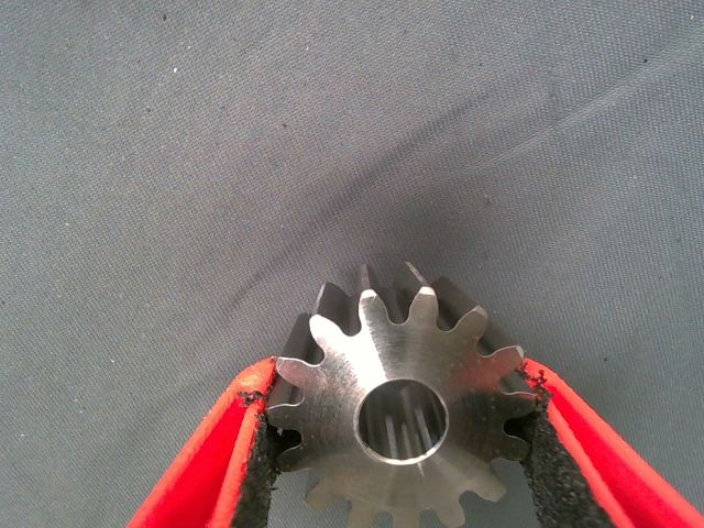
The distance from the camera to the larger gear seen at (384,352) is 7.3 centimetres.
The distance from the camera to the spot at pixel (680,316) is 13.7 centimetres.
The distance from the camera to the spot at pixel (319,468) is 7.6 centimetres.
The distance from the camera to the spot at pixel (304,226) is 12.4 centimetres.
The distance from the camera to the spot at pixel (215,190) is 12.0 centimetres.
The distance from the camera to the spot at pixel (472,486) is 7.7 centimetres.
